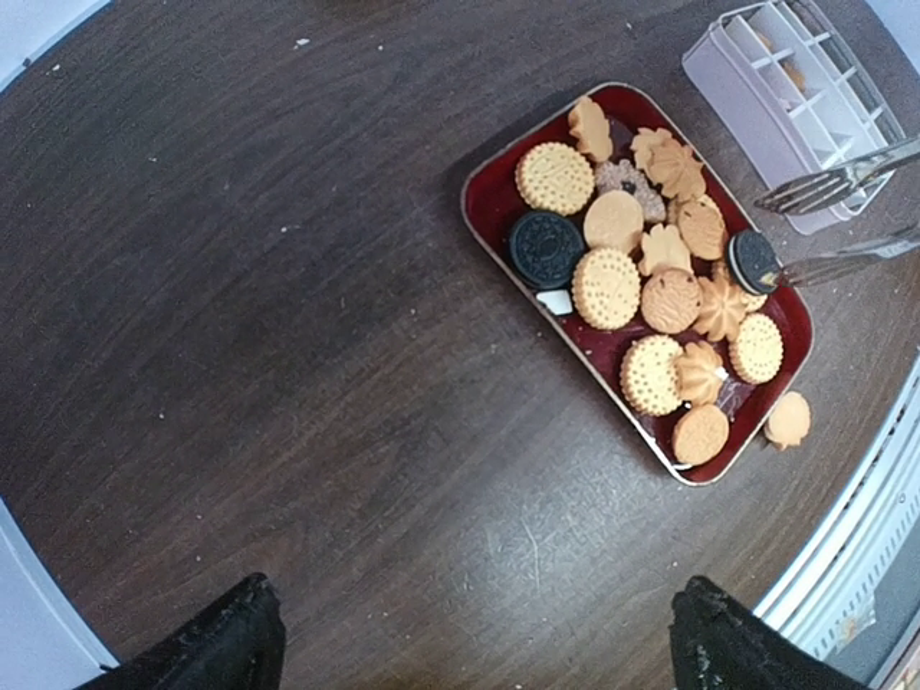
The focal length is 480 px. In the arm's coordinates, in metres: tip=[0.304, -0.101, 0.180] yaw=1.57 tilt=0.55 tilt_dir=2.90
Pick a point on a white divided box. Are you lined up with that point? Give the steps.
White divided box: pixel (781, 78)
Going straight down, the gripper lands at: (431, 487)
Error right in the image ≈ 0.258 m
Error up in the image ≈ 0.291 m
Image right, in the arm's axes = (cos(yaw), sin(yaw)) = (cos(1.57), sin(1.57)) = (0.001, 1.000)
Image up, in the arm's axes = (-sin(yaw), cos(yaw)) = (-1.000, 0.001)
Move = error right × image right + error up × image up = 0.258 × (0.001, 1.000) + 0.291 × (-1.000, 0.001) = (-0.291, 0.258) m
New position = tip + move = (0.304, -0.101) + (-0.291, 0.258) = (0.013, 0.157) m
Distance to move = √((-0.291)² + 0.258²) = 0.389 m
Lined up (within 0.02 m)? 0.389 ≥ 0.02, so no
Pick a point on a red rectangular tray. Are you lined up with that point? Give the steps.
Red rectangular tray: pixel (493, 204)
Going straight down, the gripper lands at: (431, 487)
Error right in the image ≈ 0.034 m
Error up in the image ≈ 0.164 m
Image right, in the arm's axes = (cos(yaw), sin(yaw)) = (cos(1.57), sin(1.57)) = (0.001, 1.000)
Image up, in the arm's axes = (-sin(yaw), cos(yaw)) = (-1.000, 0.001)
Move = error right × image right + error up × image up = 0.034 × (0.001, 1.000) + 0.164 × (-1.000, 0.001) = (-0.164, 0.034) m
New position = tip + move = (0.304, -0.101) + (-0.164, 0.034) = (0.140, -0.067) m
Distance to move = √((-0.164)² + 0.034²) = 0.167 m
Lined up (within 0.02 m)? 0.167 ≥ 0.02, so no
